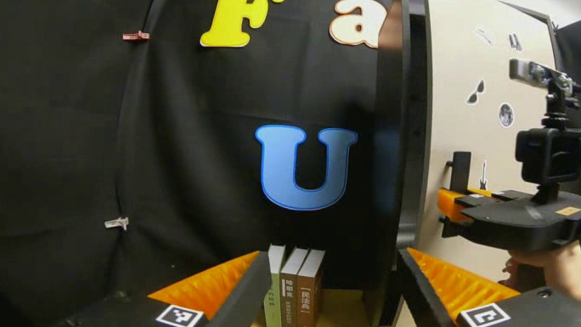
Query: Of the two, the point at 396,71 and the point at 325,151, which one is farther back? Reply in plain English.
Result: Of the point at 396,71 and the point at 325,151, the more distant from the viewpoint is the point at 325,151.
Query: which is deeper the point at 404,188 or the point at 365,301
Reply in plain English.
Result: Comparing how far the point at 404,188 and the point at 365,301 are from the camera, the farther is the point at 365,301.
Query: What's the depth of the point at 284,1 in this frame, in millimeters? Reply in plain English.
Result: From the viewpoint of this photo, the point at 284,1 is 839 millimeters away.
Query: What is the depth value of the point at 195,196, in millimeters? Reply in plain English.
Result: As far as I can tell, the point at 195,196 is 852 millimeters from the camera.
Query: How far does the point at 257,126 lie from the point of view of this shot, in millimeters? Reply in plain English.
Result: Looking through the camera, the point at 257,126 is about 867 millimeters away.
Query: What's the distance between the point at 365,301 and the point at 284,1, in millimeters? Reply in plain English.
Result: The segment joining the point at 365,301 and the point at 284,1 has a length of 1193 millimeters.
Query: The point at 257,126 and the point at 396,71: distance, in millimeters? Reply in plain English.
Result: The estimated distance from the point at 396,71 to the point at 257,126 is 498 millimeters.
